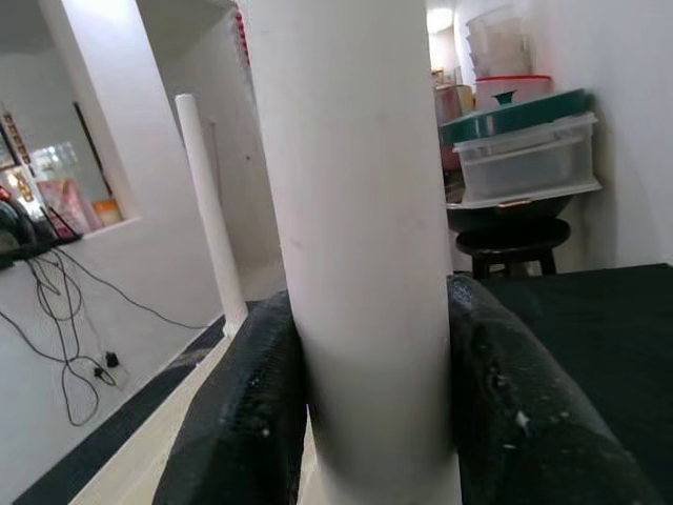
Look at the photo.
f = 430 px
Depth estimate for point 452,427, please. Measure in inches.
I'd say 3.1 inches.
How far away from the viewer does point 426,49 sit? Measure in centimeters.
6.8 centimeters or so.
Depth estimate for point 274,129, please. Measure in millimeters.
The camera is 69 millimeters from point 274,129.
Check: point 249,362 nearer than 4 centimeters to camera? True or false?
false
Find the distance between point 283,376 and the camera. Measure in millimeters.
66 millimeters.
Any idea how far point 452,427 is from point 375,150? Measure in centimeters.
Roughly 5.2 centimeters in a straight line.
